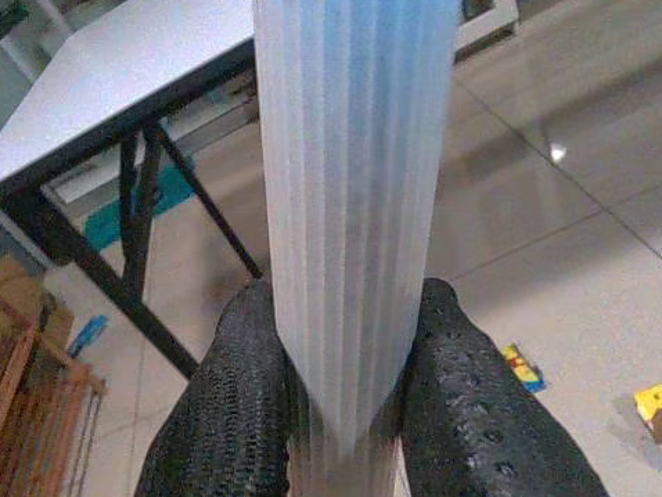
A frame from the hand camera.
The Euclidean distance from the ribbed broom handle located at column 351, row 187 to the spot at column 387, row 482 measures 2.2 in.
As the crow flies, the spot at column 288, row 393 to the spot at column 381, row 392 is 0.6 in.
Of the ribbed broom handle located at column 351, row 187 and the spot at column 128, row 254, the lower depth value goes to the ribbed broom handle located at column 351, row 187.
